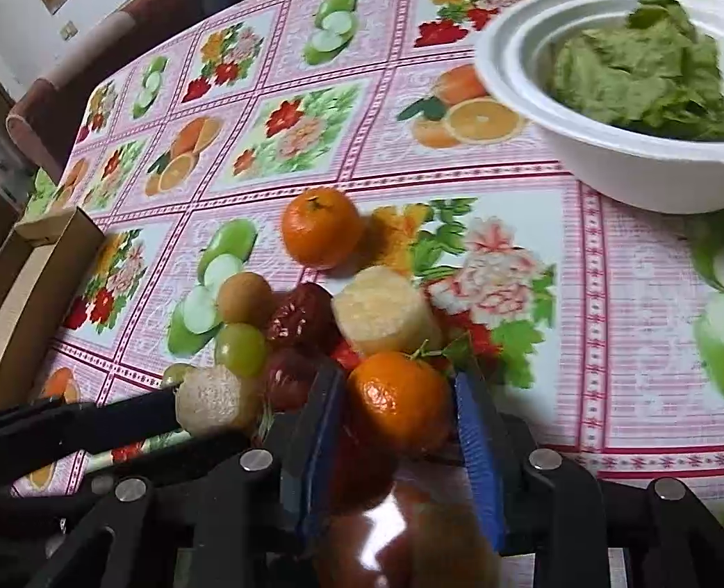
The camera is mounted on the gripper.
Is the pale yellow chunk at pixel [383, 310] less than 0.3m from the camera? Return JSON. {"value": true}
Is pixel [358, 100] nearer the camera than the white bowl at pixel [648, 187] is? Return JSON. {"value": false}
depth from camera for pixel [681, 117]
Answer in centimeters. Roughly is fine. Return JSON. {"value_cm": 10}
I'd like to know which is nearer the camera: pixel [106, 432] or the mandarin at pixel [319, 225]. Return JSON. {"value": "pixel [106, 432]"}
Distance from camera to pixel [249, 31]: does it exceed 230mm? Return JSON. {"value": true}
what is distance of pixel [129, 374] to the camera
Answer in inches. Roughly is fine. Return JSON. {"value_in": 9}
